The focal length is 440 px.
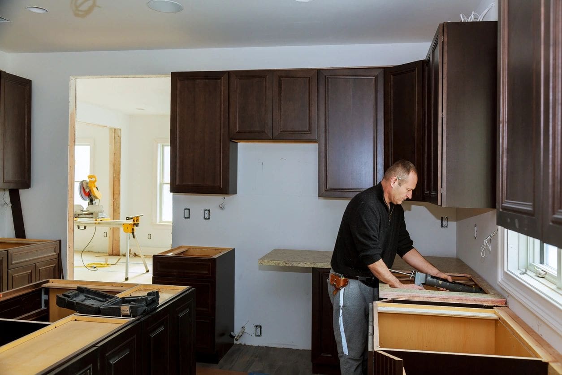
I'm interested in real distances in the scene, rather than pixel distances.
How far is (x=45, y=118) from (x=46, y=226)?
1059 millimetres

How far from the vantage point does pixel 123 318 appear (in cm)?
204

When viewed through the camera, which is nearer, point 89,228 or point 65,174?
point 65,174

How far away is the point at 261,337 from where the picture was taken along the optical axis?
4.02 meters

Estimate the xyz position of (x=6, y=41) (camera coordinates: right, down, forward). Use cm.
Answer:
(-244, -130, 393)

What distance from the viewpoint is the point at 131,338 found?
1968 mm

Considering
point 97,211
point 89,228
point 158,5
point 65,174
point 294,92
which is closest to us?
point 158,5

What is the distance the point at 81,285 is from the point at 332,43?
2.71 meters

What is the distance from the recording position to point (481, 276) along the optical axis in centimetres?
270

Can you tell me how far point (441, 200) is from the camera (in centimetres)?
236

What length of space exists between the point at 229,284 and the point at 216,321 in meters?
0.42

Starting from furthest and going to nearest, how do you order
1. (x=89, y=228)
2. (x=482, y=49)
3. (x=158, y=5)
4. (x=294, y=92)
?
1. (x=89, y=228)
2. (x=294, y=92)
3. (x=158, y=5)
4. (x=482, y=49)

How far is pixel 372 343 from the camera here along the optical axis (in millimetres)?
1771

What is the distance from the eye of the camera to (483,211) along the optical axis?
2686mm

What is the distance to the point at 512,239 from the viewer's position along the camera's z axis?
216cm

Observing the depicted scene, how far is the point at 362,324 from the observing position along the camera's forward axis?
2.61m

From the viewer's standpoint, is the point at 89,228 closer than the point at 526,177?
No

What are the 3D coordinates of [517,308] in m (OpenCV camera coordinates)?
(1.09, 0.56, 2.03)

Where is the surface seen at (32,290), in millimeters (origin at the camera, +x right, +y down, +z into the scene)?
(-1466, 609, 2602)

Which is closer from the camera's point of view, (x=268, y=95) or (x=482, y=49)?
(x=482, y=49)

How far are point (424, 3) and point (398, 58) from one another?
868 mm

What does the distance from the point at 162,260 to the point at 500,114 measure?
2.94 metres

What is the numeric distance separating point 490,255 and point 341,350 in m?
1.02
